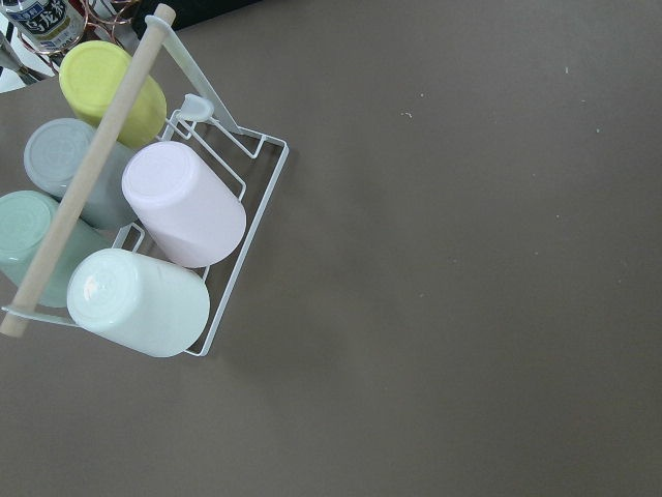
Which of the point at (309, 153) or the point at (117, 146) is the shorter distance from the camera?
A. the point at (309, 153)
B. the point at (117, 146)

B. the point at (117, 146)

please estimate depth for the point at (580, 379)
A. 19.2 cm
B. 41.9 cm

B. 41.9 cm

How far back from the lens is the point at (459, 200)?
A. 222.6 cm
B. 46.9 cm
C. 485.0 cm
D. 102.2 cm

B. 46.9 cm

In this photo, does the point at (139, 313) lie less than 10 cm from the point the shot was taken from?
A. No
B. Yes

A. No

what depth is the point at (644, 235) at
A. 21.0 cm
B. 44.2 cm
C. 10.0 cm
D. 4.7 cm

B. 44.2 cm

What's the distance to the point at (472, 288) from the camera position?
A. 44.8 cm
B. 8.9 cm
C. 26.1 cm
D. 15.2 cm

A. 44.8 cm

